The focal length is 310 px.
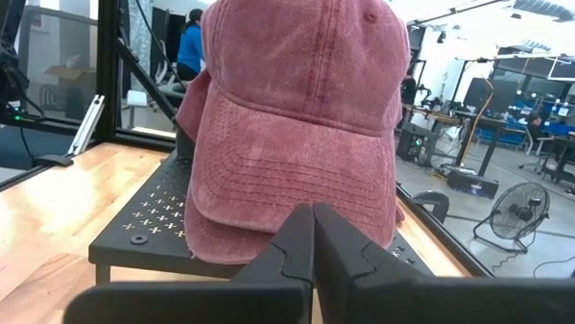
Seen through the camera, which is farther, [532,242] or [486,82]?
[486,82]

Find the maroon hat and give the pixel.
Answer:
[299,132]

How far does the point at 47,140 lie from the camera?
0.753m

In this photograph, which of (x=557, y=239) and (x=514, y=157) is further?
(x=514, y=157)

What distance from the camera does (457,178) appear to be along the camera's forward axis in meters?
4.172

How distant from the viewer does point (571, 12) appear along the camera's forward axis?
454.1 centimetres

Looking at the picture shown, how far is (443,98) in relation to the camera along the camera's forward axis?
5.260 meters

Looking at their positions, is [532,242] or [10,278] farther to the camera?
[532,242]

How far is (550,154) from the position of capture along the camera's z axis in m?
4.928

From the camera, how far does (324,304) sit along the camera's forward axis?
8.3 cm

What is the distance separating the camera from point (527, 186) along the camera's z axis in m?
2.664

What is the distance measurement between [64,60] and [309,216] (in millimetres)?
2039

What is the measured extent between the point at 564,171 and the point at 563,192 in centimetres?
34.3

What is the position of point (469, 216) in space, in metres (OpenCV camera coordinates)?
(1.948, 0.585, 3.333)

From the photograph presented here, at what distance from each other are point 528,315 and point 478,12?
620.9 cm

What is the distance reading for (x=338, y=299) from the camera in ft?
0.235

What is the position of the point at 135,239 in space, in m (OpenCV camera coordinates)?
(-0.089, 0.046, 0.180)

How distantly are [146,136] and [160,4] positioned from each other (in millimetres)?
5973
